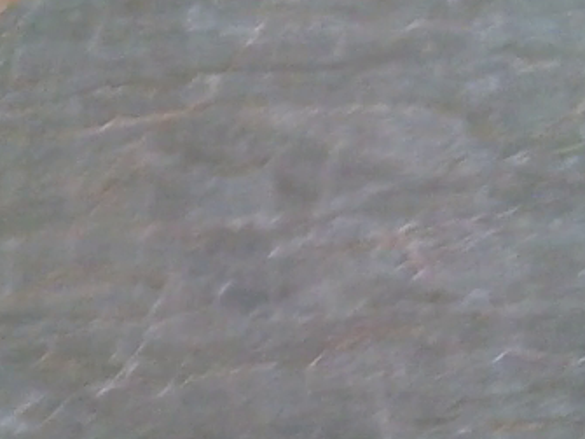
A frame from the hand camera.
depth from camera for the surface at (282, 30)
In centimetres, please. About 31.2 centimeters.
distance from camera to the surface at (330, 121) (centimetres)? About 27.1 centimeters.
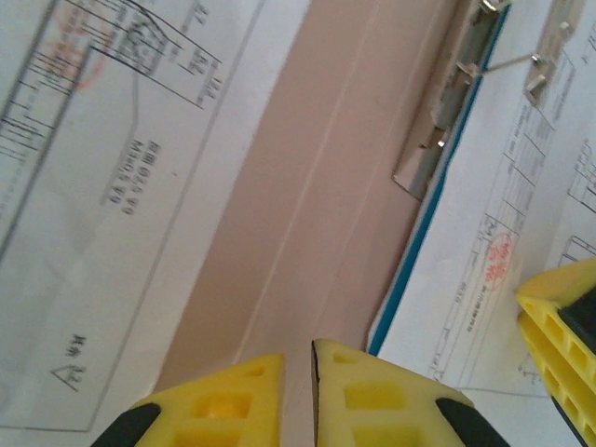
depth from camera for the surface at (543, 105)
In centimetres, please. About 15.2 centimeters.
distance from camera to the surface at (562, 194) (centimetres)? About 16.9 centimeters.
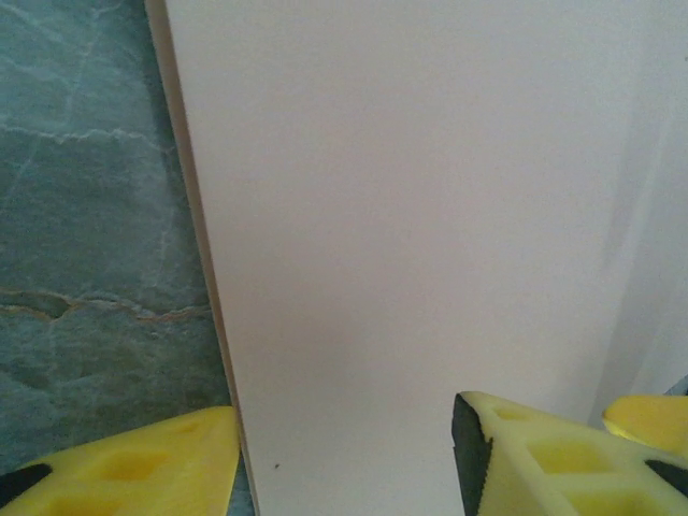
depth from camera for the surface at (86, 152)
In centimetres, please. About 8.0 centimeters.
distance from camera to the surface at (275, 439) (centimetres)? About 10.7 centimeters.
